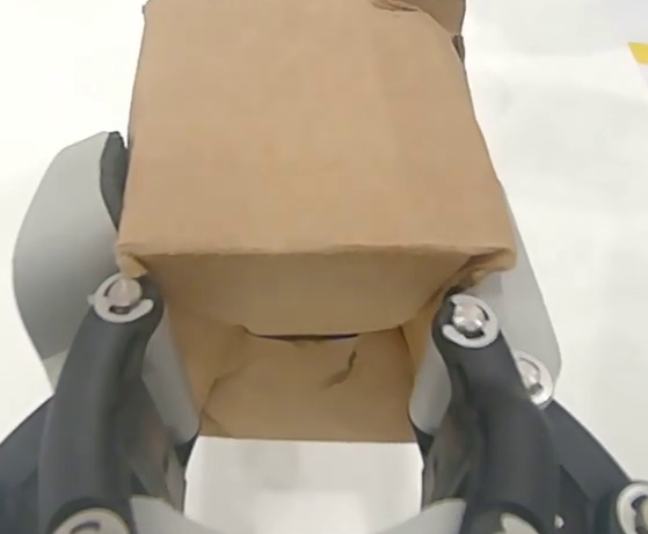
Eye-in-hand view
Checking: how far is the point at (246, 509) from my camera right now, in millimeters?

around 225mm

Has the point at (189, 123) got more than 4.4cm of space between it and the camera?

yep

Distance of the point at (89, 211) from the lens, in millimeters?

around 97mm

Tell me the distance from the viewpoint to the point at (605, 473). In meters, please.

around 0.083m

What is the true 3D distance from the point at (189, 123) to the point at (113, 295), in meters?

around 0.036m

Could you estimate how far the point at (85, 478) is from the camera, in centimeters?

around 6.9cm

